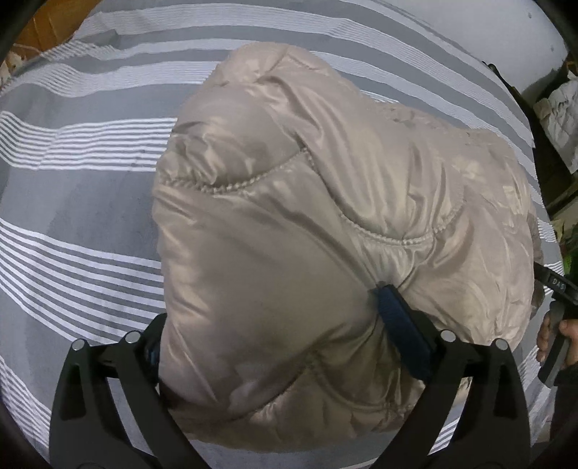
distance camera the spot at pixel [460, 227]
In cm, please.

11.5 centimetres.

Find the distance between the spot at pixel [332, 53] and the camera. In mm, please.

396 millimetres.

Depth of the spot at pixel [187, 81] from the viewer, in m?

0.241 metres.

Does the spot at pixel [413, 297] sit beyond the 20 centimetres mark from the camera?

No.

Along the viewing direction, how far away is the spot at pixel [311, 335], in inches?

3.3 inches.

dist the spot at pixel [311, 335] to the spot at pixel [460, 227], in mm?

115 millimetres.

